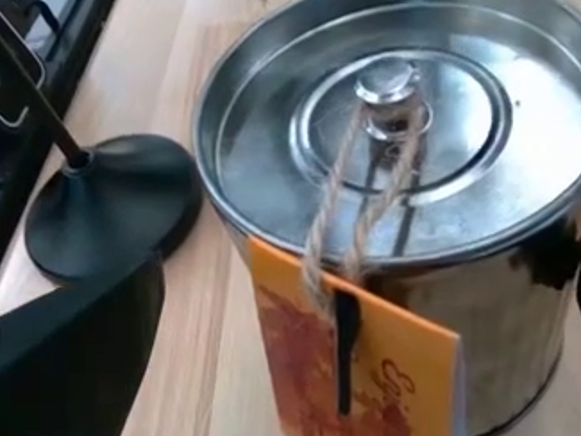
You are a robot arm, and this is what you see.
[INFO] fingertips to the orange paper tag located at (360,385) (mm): 28
